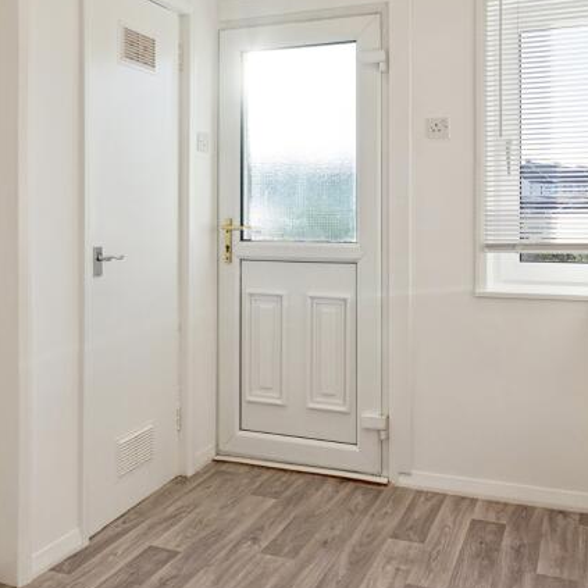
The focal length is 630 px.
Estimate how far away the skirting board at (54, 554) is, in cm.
207.4
